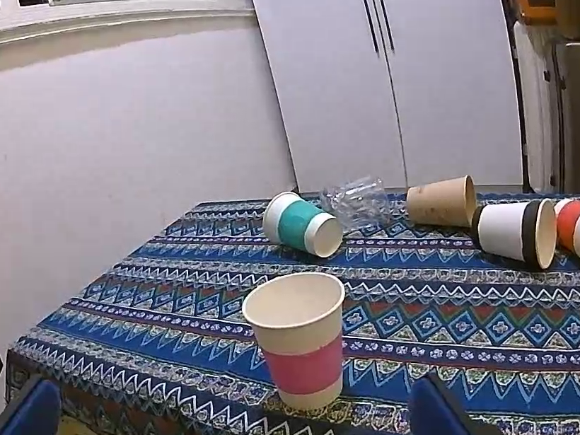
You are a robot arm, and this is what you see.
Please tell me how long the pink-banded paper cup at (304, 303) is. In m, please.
about 0.106 m

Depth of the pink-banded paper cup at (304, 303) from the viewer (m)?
about 0.336 m

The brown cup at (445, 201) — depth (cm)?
about 50.3 cm

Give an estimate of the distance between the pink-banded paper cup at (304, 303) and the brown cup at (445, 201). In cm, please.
about 29.5 cm

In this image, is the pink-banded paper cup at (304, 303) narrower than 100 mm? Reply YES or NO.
YES

